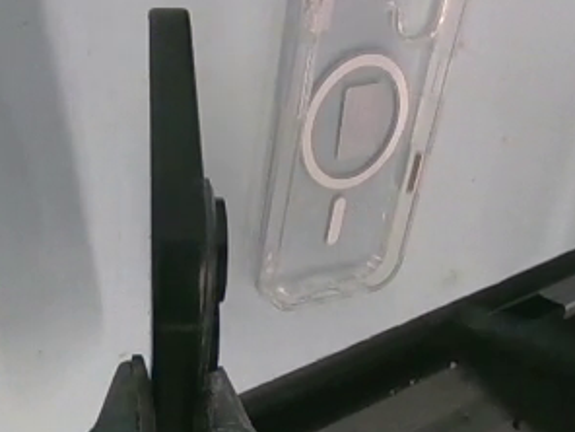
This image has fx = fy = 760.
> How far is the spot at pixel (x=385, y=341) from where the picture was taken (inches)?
15.1in.
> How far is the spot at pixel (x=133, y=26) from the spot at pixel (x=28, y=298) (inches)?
3.7in.
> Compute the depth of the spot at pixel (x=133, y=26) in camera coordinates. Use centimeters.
23.5cm.
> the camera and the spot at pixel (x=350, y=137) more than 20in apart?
No.
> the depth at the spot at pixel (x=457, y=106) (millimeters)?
348mm.
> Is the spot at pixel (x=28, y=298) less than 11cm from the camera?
No.
